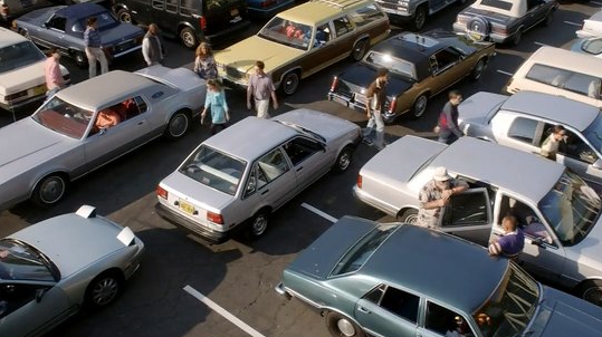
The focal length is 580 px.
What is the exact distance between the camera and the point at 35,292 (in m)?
7.80

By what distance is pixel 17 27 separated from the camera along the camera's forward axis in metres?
15.9

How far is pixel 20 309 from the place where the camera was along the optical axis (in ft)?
25.1

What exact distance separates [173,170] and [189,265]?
9.47 ft

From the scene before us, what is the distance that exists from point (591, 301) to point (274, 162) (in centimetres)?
527

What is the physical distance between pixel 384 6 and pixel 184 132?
25.4 ft

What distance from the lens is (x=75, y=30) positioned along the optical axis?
15248 mm

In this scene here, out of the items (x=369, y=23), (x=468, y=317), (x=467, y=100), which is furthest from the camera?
(x=369, y=23)

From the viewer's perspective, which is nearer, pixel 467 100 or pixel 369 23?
pixel 467 100

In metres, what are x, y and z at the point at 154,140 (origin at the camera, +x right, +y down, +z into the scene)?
(-3.04, -0.59, 12.33)

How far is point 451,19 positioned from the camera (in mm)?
18532

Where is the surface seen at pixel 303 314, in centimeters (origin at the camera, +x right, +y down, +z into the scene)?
(4, 213, 854)

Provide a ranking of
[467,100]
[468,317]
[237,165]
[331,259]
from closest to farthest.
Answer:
[468,317] → [331,259] → [237,165] → [467,100]

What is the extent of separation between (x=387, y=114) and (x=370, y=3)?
4.59 meters

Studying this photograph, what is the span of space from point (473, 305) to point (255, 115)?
8.10m

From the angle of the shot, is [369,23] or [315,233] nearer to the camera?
[315,233]

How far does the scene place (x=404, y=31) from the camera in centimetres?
1769

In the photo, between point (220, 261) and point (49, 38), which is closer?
point (220, 261)

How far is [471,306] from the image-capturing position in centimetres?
662

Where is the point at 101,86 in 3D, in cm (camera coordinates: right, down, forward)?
(-389, -160, 1159)

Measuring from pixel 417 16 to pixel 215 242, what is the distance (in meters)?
10.8

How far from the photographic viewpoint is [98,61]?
48.8 ft

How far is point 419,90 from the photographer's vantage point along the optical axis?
42.4 ft
